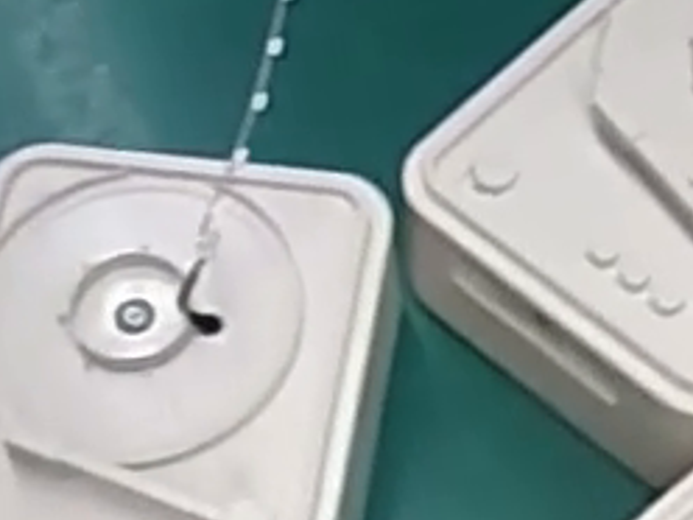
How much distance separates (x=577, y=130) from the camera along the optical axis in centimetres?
39.0

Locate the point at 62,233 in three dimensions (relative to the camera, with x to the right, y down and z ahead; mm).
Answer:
(-65, -6, 389)

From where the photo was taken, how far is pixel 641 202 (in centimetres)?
37.8

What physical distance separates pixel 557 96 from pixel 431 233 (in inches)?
1.70

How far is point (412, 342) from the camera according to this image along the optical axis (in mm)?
434

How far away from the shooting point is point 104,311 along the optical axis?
0.377 meters

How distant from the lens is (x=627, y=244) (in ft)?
1.232

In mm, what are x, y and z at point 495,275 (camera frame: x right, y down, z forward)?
(33, 3, 383)

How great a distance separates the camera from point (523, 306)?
38.0 centimetres

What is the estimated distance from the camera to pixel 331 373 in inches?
14.50

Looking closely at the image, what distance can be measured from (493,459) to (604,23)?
10.8 cm

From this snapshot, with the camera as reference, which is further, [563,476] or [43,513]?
[563,476]

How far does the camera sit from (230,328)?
1.238 feet

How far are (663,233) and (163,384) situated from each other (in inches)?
4.48

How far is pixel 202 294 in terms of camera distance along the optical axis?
1.227 ft

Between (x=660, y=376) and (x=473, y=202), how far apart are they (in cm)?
5.8

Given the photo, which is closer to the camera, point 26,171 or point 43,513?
point 43,513

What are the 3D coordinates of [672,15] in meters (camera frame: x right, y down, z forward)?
(0.078, -0.058, 0.408)

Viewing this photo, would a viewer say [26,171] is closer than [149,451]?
No

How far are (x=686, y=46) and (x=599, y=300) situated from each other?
0.071 m

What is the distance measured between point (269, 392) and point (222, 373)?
1.2 cm
